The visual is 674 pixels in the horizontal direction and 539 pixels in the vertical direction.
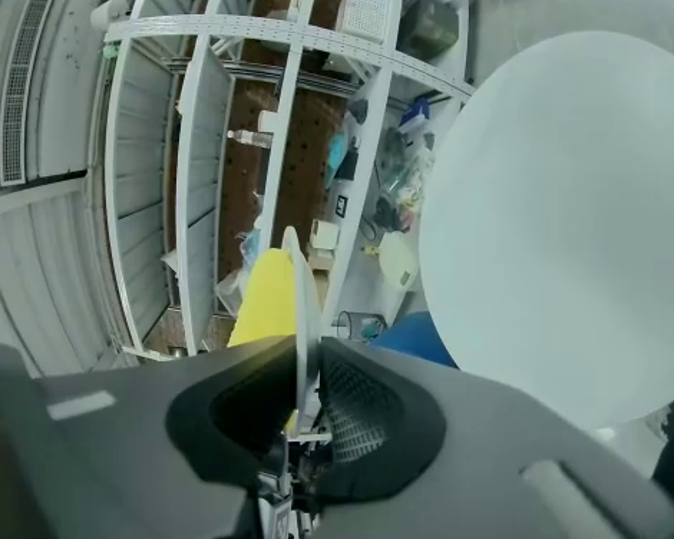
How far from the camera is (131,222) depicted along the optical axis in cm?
91.9

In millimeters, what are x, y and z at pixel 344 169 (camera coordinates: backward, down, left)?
(-977, -479, -46)

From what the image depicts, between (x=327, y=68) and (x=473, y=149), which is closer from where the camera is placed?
(x=473, y=149)

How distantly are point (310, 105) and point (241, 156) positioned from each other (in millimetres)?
605

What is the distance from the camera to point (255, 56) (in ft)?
3.063

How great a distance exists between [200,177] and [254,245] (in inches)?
20.05

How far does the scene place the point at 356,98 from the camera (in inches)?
39.49

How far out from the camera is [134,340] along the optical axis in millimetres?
1101

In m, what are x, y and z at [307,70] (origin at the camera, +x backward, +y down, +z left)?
(-1.053, -1.293, 0.164)

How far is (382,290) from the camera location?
4.841ft

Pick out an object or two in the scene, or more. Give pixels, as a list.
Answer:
- plate (303, 298)

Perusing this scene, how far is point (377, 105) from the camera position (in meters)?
0.798

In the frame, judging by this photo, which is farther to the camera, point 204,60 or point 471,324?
point 204,60

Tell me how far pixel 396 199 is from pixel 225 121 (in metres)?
1.215

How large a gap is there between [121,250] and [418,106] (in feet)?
6.155

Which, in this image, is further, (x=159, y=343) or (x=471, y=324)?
(x=159, y=343)

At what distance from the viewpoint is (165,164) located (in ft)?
3.657

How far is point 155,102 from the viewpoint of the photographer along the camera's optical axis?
31.11 inches
